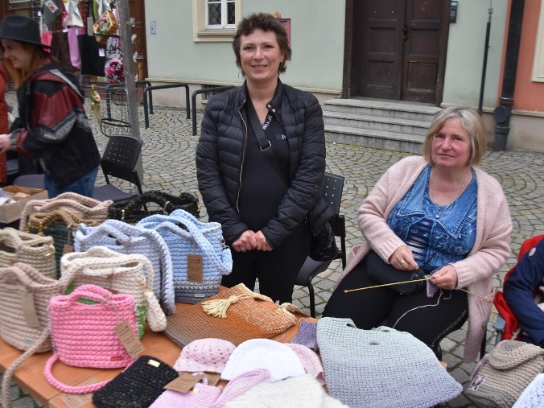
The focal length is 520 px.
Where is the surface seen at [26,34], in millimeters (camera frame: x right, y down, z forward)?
(-1450, -1001, 3051)

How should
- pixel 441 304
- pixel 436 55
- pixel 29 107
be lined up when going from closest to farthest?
pixel 441 304 < pixel 29 107 < pixel 436 55

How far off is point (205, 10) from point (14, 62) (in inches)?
342

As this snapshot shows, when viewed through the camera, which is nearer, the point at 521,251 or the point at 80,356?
the point at 80,356

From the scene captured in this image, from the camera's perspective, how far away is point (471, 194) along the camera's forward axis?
8.09 feet

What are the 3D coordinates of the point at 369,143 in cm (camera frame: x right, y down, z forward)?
(153, -95, 807)

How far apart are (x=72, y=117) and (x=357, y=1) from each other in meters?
7.06

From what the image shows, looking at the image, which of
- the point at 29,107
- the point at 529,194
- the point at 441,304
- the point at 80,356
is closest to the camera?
the point at 80,356

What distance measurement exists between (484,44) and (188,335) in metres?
7.20

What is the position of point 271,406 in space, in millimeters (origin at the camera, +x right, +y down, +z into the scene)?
(-1, 542, 1375)

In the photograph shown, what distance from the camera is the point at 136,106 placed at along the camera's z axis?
6.15 meters

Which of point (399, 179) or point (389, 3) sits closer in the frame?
point (399, 179)

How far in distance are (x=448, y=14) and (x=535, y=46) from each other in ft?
4.39

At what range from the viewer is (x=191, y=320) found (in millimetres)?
2008

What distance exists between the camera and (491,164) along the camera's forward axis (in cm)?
703

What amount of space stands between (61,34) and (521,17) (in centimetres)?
619

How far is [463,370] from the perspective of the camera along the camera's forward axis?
115 inches

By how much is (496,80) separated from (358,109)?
2.19m

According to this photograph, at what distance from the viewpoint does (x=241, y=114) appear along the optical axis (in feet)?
7.99

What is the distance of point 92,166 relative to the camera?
3442mm

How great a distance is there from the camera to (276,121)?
2443 millimetres

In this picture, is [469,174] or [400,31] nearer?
[469,174]

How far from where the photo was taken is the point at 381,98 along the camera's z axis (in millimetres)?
9127
